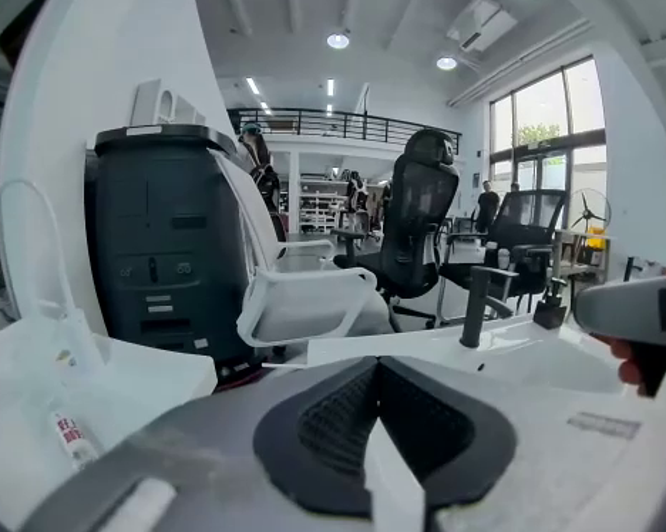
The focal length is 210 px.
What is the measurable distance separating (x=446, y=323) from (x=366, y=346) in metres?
1.100

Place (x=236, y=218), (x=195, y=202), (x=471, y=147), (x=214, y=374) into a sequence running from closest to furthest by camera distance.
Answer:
(x=214, y=374) < (x=195, y=202) < (x=236, y=218) < (x=471, y=147)

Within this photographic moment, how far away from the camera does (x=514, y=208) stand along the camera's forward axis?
1004 millimetres

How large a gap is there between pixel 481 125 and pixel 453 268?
17.002 ft

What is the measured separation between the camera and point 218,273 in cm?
74.3

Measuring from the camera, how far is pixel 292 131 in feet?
16.406

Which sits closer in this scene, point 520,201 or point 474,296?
point 474,296

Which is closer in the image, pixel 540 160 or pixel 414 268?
pixel 414 268

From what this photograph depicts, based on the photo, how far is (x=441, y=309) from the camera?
1.234 m

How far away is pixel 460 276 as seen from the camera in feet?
3.198

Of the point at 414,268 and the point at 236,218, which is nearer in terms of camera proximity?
the point at 236,218

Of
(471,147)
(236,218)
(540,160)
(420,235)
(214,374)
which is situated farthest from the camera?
(471,147)

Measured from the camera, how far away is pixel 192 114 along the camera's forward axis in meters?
1.931

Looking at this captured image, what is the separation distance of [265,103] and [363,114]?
8.657 ft

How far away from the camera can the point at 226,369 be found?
2.707 feet

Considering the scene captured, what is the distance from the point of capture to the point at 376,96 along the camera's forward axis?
4409 mm

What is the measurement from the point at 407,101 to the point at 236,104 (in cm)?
453.1

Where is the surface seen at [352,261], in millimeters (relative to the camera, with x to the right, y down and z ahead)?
(97, -24, 1089)

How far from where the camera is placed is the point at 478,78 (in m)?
3.092

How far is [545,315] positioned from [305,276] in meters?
0.655

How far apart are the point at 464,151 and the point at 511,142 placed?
4.284ft

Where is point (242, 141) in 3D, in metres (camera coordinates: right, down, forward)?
(-0.843, -1.087, 1.708)

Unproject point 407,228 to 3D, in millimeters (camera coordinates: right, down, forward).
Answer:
(344, -174, 939)
